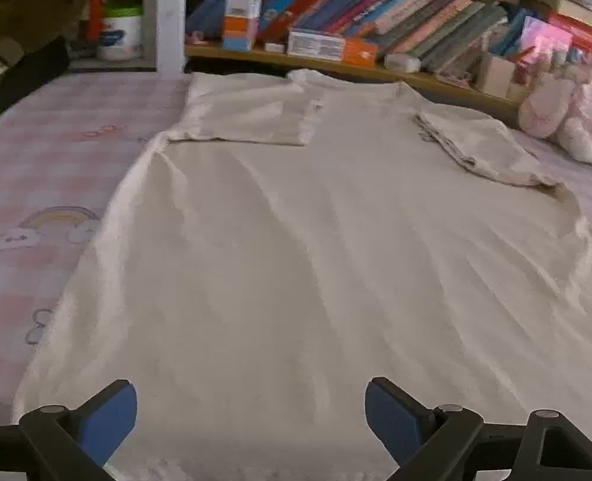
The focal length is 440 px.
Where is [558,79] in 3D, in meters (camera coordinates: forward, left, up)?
(0.663, -0.478, 0.297)

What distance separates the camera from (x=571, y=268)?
0.36 meters

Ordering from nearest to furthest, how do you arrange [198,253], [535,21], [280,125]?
[198,253]
[280,125]
[535,21]

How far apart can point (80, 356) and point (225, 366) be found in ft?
0.26

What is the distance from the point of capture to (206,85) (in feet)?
1.86

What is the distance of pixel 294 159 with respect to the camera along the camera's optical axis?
43.7 cm

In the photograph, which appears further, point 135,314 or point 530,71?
point 530,71

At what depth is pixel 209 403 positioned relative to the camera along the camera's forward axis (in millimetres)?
205

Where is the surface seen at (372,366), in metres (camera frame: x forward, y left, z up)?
(0.240, -0.044, -0.070)

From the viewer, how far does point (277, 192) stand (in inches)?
14.84

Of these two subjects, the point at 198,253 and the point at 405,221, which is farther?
the point at 405,221

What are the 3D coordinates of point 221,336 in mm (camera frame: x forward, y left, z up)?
(242, 42, -53)

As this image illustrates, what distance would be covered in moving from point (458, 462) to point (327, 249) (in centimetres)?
25.2

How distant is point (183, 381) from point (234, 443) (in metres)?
0.04

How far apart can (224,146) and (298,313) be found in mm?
234

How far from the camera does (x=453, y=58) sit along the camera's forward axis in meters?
0.73

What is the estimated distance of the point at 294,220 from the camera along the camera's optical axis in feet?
1.14

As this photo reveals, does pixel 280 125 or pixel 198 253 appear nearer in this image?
pixel 198 253

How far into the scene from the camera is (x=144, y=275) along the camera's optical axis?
27.1cm

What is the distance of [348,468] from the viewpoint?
7.58 inches

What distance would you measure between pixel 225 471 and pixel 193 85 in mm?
489

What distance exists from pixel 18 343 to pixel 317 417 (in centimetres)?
17.2

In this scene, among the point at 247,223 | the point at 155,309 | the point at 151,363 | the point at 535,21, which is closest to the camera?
the point at 151,363
